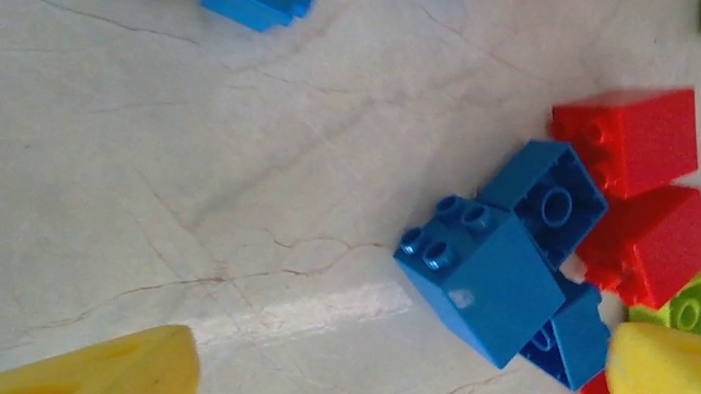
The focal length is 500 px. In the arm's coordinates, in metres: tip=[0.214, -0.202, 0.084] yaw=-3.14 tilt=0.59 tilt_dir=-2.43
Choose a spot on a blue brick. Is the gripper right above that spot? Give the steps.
Blue brick: pixel (488, 281)
Spot straight below the gripper: (300, 261)
Gap right in the picture ≈ 0.047 m
Gap up in the picture ≈ -0.004 m
Picture right, in the arm's axes = (cos(yaw), sin(yaw)) = (cos(-3.14), sin(-3.14)) = (-1.000, -0.002)
Picture up, in the arm's axes = (-sin(yaw), cos(yaw)) = (0.002, -1.000)
Move = gap right × picture right + gap up × picture up = 0.047 × (-1.000, -0.002) + (-0.004) × (0.002, -1.000) = (-0.047, 0.004) m
Target = tip + move = (0.214, -0.202) + (-0.047, 0.004) = (0.167, -0.198) m
Distance to move = √((-0.047)² + 0.004²) = 0.047 m
Lined up (within 0.02 m)? 0.047 ≥ 0.02, so no
